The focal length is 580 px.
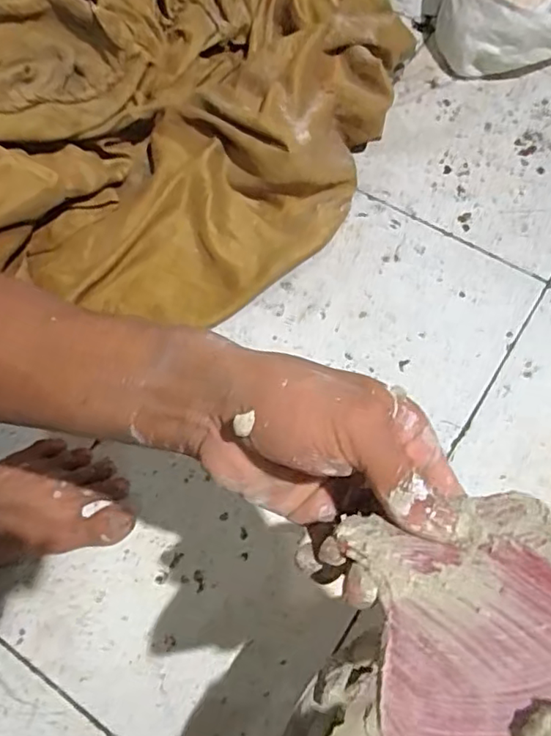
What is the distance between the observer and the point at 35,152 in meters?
0.65

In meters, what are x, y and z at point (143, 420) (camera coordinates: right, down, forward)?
(-0.063, 0.026, 0.284)

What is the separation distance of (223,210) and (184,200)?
47 millimetres

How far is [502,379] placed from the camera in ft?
1.95

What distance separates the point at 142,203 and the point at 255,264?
143 mm

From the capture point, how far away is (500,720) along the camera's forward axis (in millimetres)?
175

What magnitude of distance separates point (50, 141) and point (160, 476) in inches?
14.99

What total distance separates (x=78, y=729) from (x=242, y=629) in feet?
0.51

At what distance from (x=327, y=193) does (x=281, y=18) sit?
0.27 metres

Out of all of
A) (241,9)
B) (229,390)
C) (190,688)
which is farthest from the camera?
(241,9)

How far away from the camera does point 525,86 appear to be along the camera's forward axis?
0.75 meters

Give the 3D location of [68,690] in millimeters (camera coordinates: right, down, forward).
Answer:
(-177, 276, 497)

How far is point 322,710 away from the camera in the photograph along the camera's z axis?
343 mm

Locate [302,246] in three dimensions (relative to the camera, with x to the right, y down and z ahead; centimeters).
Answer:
(3.0, -13.4, 65.1)

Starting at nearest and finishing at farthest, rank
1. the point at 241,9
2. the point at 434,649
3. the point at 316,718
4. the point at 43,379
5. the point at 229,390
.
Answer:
the point at 434,649 → the point at 229,390 → the point at 43,379 → the point at 316,718 → the point at 241,9

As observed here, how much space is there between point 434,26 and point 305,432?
77.2cm

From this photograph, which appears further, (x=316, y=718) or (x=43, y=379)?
(x=316, y=718)

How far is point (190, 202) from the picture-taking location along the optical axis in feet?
2.12

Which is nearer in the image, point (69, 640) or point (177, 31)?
point (69, 640)

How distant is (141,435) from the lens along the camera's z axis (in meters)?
0.29

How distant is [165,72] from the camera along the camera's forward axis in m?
0.75

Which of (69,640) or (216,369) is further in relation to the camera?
(69,640)

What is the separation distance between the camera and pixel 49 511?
1.741ft
